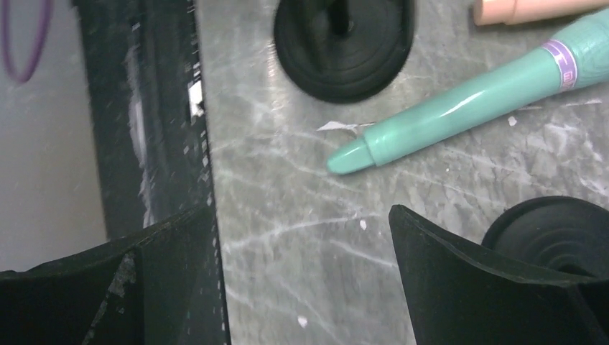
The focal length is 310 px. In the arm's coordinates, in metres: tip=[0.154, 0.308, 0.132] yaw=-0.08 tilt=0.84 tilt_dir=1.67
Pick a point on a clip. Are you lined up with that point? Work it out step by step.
Clip: at (344, 43)
Where the gripper would land if it went straight down: (331, 185)
Gap right in the picture ≈ 0.012 m
Gap up in the picture ≈ 0.113 m
Picture right, in the arm's axes = (cos(yaw), sin(yaw)) = (cos(-0.08), sin(-0.08)) = (0.997, -0.080)
Picture up, in the arm's axes = (-sin(yaw), cos(yaw)) = (0.080, 0.997)
Move = gap right × picture right + gap up × picture up = 0.012 × (0.997, -0.080) + 0.113 × (0.080, 0.997) = (0.021, 0.112) m
Target = tip + move = (0.154, 0.308) + (0.021, 0.112) = (0.175, 0.420) m
Distance to move = √(0.021² + 0.112²) = 0.114 m
Lined up (within 0.02 m)? 0.114 ≥ 0.02, so no
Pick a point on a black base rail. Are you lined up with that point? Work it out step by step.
Black base rail: at (143, 144)
Where the gripper would land if it went straight down: (331, 185)
Gap right in the picture ≈ -0.178 m
Gap up in the picture ≈ 0.036 m
Picture right, in the arm's axes = (cos(yaw), sin(yaw)) = (cos(-0.08), sin(-0.08)) = (0.997, -0.080)
Picture up, in the arm's axes = (-sin(yaw), cos(yaw)) = (0.080, 0.997)
Move = gap right × picture right + gap up × picture up = -0.178 × (0.997, -0.080) + 0.036 × (0.080, 0.997) = (-0.175, 0.050) m
Target = tip + move = (0.154, 0.308) + (-0.175, 0.050) = (-0.021, 0.358) m
Distance to move = √((-0.175)² + 0.050²) = 0.182 m
Lined up (within 0.02 m)? 0.182 ≥ 0.02, so no
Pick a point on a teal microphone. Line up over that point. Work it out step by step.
Teal microphone: at (459, 108)
Where the gripper would land if it went straight down: (331, 185)
Gap right in the picture ≈ 0.095 m
Gap up in the picture ≈ 0.059 m
Picture right, in the arm's axes = (cos(yaw), sin(yaw)) = (cos(-0.08), sin(-0.08)) = (0.997, -0.080)
Picture up, in the arm's axes = (-sin(yaw), cos(yaw)) = (0.080, 0.997)
Move = gap right × picture right + gap up × picture up = 0.095 × (0.997, -0.080) + 0.059 × (0.080, 0.997) = (0.099, 0.051) m
Target = tip + move = (0.154, 0.308) + (0.099, 0.051) = (0.253, 0.359) m
Distance to move = √(0.099² + 0.051²) = 0.111 m
Lined up before the move (within 0.02 m)? 0.111 ≥ 0.02, so no
